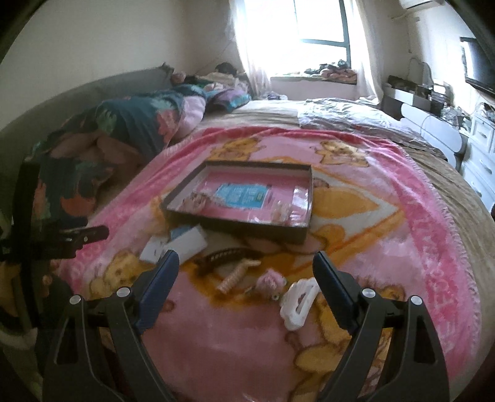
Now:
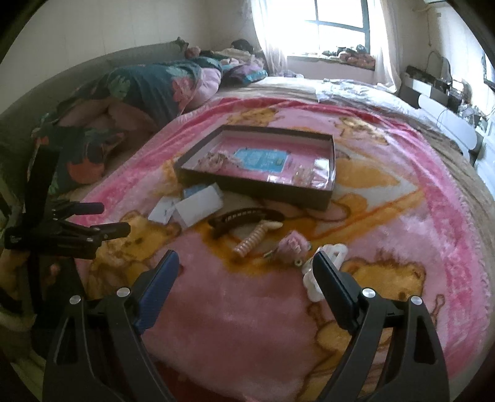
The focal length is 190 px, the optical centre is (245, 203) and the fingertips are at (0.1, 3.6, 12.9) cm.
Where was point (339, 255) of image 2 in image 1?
[313, 288]
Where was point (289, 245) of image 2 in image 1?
[266, 283]
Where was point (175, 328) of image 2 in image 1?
[171, 356]
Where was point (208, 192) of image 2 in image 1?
[192, 233]
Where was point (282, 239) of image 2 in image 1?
[260, 277]
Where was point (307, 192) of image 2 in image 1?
[284, 229]
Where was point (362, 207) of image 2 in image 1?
[340, 237]
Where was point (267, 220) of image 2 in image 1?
[247, 258]
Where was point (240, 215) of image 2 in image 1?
[222, 255]
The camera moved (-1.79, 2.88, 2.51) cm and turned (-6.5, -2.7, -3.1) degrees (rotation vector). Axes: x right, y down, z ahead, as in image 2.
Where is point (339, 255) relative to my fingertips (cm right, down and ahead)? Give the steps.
Same point in image 1: (313, 288)
Lens distortion: too large to triangulate
Depth ≈ 19.8 cm
Right of the camera ≈ 11.0 cm
Down from the camera ≈ 6.2 cm
Offset = (right, down, depth) - fingertips = (11.0, 6.2, 19.8) - (0.1, 3.6, 12.9) = (10.9, 2.6, 6.9) cm
Would closing now pinch that exact spot? no
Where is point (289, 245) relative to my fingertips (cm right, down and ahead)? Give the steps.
Same point in image 1: (266, 283)
Lens distortion: small
Without the rotation = (266, 283) rotated by (6.5, 2.7, 3.1) degrees = (270, 260)
Shift in x = 270 - 289 = -19 px
Pixels from centre = 270 - 245 = 25 px
Depth = (focal length * move right - pixels from centre * move ahead) / shift = (190 * (-1.79) - 25 * 2.51) / (-19) = (-340.1 - 62.75) / (-19) = -402.85 / (-19) = 21.2 cm
Right of the camera ≈ 5.1 cm
Down from the camera ≈ 4.9 cm
Offset = (right, down, depth) - fingertips = (5.1, 4.9, 21.2) - (0.1, 3.6, 12.9) = (5.0, 1.3, 8.3) cm
Would closing now pinch that exact spot? no
